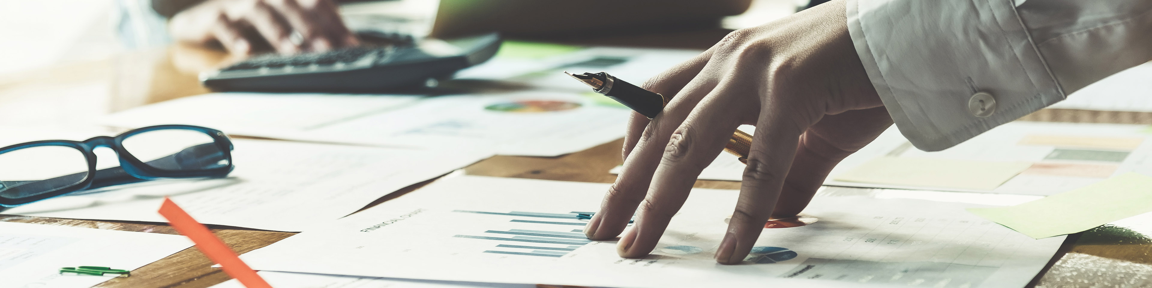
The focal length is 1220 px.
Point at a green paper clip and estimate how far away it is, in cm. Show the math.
Location: (93, 271)
Edge pixels: (60, 270), (128, 273)
Span in the image = sqrt((128 - 60)**2 + (273 - 270)**2) = 68 px
Actual span ~ 3.0 cm
Depth = focal length * actual span / span in the image = 1220 * 3.0 / 68 = 53.8 cm
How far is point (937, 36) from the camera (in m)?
0.55
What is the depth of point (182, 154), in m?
0.73
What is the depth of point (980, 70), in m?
0.55
